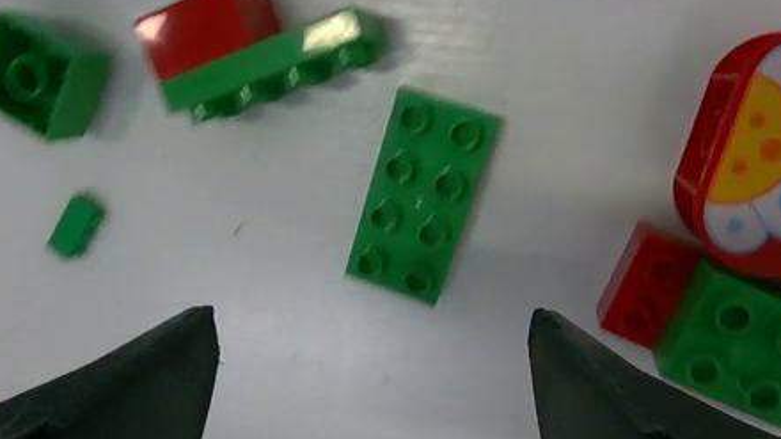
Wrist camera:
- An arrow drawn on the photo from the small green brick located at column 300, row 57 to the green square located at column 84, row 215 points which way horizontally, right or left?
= left
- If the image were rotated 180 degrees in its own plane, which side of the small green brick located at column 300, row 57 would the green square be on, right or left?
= right
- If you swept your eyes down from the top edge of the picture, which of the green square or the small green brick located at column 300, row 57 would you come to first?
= the small green brick
